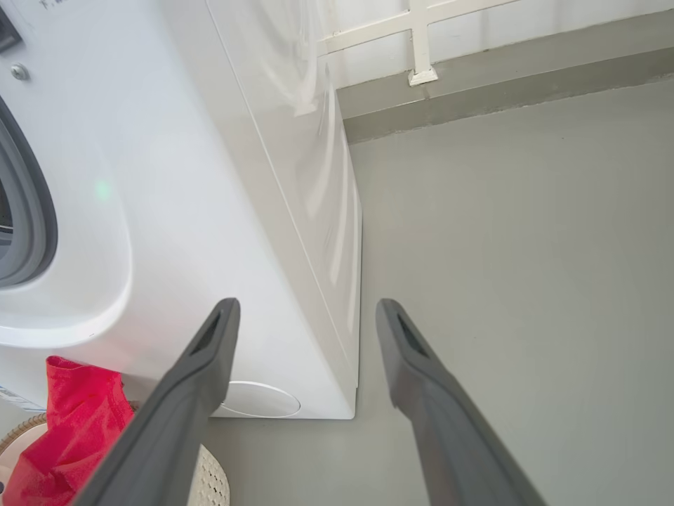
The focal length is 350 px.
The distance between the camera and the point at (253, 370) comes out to 13.0 inches.
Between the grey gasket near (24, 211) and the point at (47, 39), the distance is 5.7 inches.
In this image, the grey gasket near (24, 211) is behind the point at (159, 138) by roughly 2.1 inches.
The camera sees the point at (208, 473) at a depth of 13.3 inches.
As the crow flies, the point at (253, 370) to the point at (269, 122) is 9.0 inches.
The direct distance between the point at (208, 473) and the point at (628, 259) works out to 22.8 inches.
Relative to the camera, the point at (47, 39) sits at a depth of 5.2 inches.
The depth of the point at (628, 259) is 19.3 inches.
